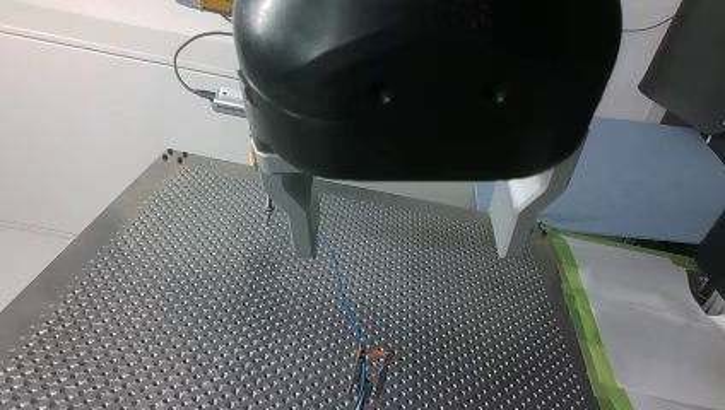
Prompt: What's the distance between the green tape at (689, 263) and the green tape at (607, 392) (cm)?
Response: About 53.7 cm

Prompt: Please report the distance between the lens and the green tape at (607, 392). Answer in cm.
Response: About 73.1 cm

